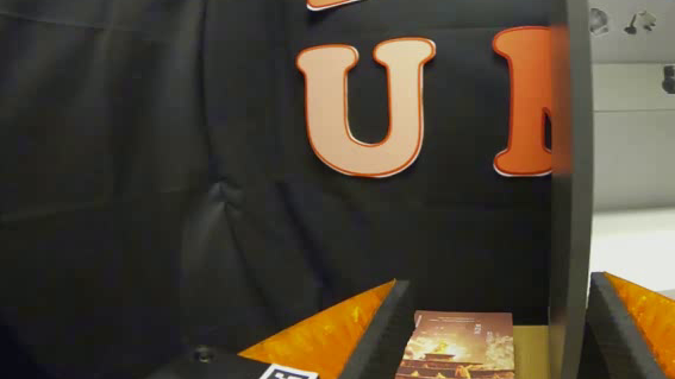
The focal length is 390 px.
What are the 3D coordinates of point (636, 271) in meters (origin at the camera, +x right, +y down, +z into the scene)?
(0.230, 0.093, 0.238)

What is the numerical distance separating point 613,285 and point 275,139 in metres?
0.84

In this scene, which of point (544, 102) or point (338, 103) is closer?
point (544, 102)

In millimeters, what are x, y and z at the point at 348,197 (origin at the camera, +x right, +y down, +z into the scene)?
(22, 20, 827)

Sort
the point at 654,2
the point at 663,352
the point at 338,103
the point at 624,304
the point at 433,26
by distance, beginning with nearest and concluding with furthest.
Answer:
1. the point at 663,352
2. the point at 624,304
3. the point at 654,2
4. the point at 433,26
5. the point at 338,103

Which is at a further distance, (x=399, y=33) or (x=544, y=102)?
(x=399, y=33)

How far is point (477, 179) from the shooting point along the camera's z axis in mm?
660

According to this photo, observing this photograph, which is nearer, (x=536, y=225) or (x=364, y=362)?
(x=364, y=362)

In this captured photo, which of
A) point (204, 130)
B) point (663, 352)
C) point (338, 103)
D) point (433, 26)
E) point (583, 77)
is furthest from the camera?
point (204, 130)

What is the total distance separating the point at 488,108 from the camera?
622 millimetres

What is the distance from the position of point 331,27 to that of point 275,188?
17.20 inches

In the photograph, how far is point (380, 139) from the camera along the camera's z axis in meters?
0.75

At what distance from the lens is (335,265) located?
915 millimetres

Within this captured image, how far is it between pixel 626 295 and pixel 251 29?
952mm

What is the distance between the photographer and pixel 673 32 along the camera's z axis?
0.33 m

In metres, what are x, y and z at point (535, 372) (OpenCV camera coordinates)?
(0.277, 0.369, 0.514)

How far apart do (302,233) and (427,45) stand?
0.57m

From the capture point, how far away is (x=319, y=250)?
923mm

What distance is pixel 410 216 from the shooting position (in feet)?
2.49

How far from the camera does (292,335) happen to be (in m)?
0.12

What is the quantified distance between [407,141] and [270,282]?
558 millimetres

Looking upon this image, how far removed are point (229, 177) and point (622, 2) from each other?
35.89 inches

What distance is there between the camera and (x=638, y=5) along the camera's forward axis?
347mm
